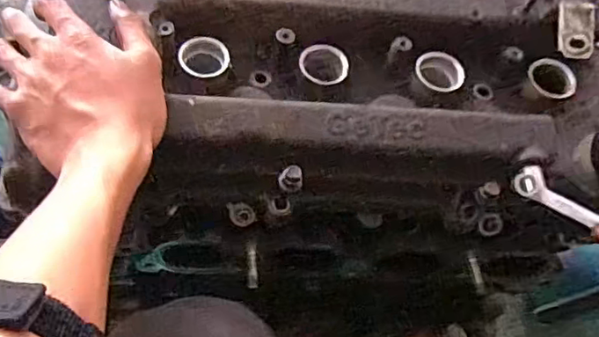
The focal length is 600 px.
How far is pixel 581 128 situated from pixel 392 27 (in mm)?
164

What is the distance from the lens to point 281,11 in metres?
0.45

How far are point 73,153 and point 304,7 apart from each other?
20.5 centimetres

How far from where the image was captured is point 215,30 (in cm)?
44.1

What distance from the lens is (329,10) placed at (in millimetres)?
453

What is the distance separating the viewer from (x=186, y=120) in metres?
0.40

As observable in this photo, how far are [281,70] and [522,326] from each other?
74.6cm

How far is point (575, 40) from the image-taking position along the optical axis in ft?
1.46

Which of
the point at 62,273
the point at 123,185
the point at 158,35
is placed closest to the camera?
the point at 62,273

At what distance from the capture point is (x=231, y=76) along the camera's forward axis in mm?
451

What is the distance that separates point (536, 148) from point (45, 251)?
1.113 ft

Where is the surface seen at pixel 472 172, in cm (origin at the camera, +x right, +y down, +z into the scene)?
(11.9, 0.3, 44.1)

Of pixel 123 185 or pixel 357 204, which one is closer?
pixel 123 185

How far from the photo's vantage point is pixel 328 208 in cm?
45.7

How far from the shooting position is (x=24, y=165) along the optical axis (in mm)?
382

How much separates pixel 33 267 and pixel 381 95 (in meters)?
0.30

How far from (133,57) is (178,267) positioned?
184mm

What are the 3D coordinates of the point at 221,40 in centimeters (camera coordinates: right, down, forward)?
(-6.0, -9.4, 44.4)

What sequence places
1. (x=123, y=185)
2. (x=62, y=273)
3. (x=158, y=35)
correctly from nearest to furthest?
1. (x=62, y=273)
2. (x=123, y=185)
3. (x=158, y=35)

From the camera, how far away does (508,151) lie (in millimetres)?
433

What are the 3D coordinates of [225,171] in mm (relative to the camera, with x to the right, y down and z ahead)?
(-55, 2, 427)
